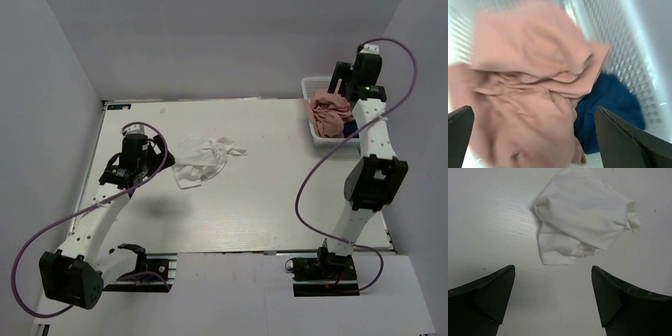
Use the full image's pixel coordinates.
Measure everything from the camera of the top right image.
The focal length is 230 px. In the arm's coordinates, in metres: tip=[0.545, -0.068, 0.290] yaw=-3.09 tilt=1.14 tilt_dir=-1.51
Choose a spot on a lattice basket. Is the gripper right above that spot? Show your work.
Lattice basket: pixel (630, 30)
Where the gripper would land: (538, 127)
Offset right in the image ≈ 0.130 m
Offset up in the image ≈ 0.140 m
Image right, in the arm's axes = (cos(yaw), sin(yaw)) = (cos(-3.09), sin(-3.09)) = (-0.999, -0.052)
Image up, in the arm's axes = (-sin(yaw), cos(yaw)) = (0.052, -0.999)
Move = offset right × image right + offset up × image up = 0.130 × (-0.999, -0.052) + 0.140 × (0.052, -0.999) = (-0.123, -0.147) m
Goal = tip + move = (0.545, -0.068) + (-0.123, -0.147) = (0.422, -0.215) m
Distance to move = √((-0.123)² + (-0.147)²) = 0.192 m
Lined up (within 0.02 m)? 0.192 ≥ 0.02, so no
